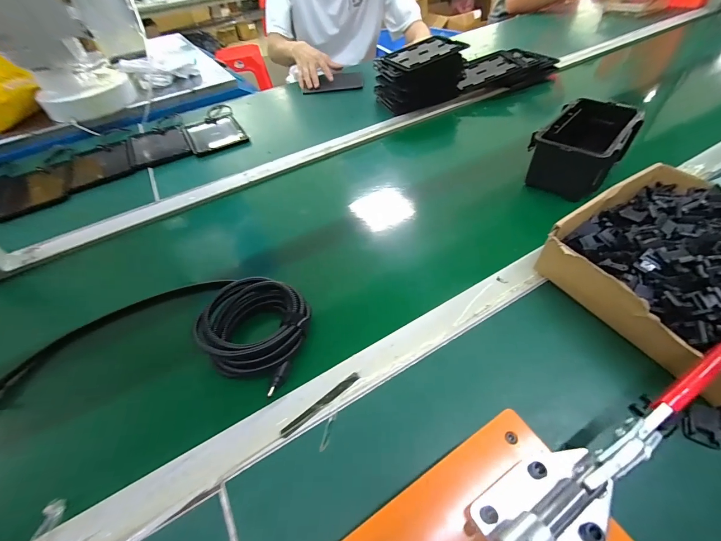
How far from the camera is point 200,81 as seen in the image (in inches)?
34.41

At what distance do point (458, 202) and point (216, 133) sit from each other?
67.8 centimetres

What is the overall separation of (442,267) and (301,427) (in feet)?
2.81

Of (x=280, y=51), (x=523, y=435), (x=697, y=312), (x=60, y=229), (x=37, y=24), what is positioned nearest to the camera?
(x=523, y=435)

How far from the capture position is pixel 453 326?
0.35 meters

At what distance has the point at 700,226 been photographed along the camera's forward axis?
0.33 metres

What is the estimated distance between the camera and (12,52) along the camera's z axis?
25.81 inches

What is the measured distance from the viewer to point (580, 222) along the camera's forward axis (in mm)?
366

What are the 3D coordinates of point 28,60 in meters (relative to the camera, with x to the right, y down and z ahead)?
(-0.720, -0.455, 0.680)

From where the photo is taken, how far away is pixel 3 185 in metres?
0.67

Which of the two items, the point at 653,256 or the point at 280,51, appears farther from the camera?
the point at 280,51

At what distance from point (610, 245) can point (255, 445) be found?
420mm

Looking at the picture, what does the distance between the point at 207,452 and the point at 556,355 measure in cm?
36.2

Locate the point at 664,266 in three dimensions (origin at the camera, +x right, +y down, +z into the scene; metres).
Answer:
(0.290, -0.004, 0.299)

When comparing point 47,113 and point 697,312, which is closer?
point 697,312

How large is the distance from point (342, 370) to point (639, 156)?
148.7 centimetres

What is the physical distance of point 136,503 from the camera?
10.95 inches

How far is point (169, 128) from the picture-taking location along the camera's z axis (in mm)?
710

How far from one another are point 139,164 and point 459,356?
0.68 metres

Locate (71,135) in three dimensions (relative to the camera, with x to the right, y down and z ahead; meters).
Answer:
(-0.653, -0.306, 0.710)

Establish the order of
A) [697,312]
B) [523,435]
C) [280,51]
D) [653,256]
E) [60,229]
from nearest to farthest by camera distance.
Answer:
[523,435] < [697,312] < [653,256] < [60,229] < [280,51]

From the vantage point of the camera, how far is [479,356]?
35.4 centimetres

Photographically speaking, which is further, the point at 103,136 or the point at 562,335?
the point at 103,136
